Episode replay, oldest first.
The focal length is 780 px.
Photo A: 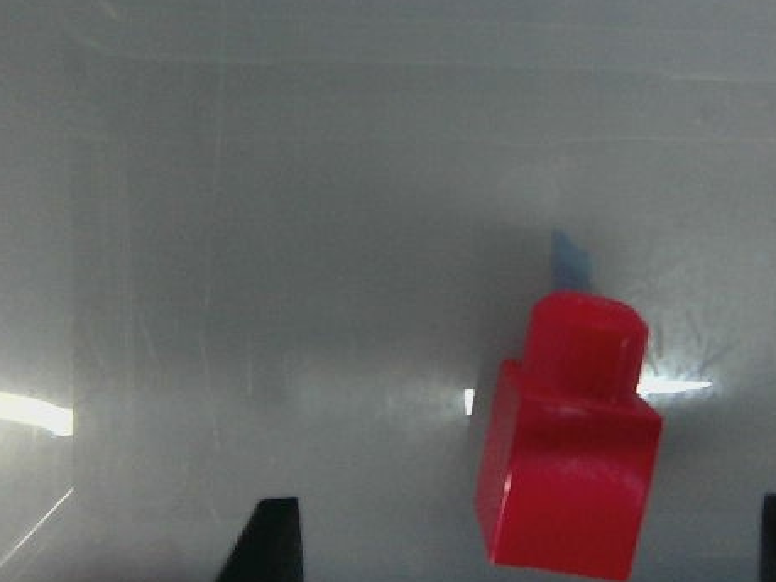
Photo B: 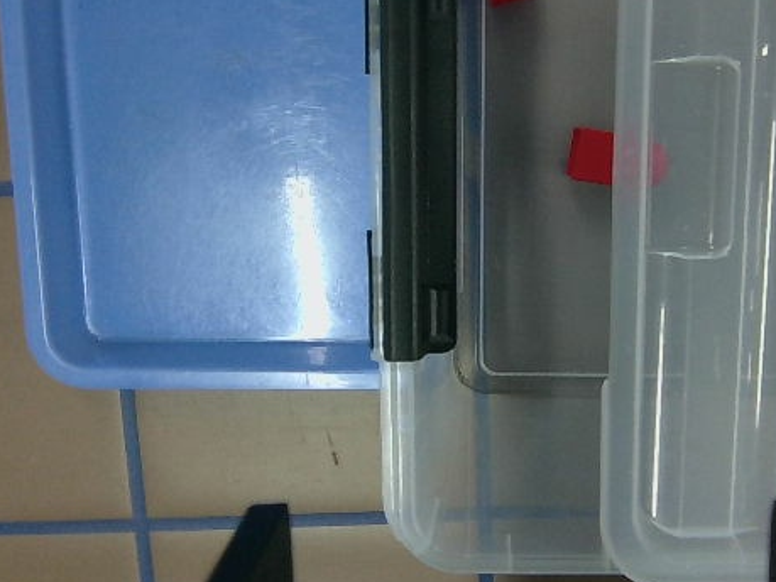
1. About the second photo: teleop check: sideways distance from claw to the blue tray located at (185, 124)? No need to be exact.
Around 8 in left.
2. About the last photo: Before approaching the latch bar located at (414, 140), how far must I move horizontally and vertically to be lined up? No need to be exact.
Go 1 in left and 3 in up.
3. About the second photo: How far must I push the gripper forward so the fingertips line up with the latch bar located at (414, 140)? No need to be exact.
That'd be 7 in.
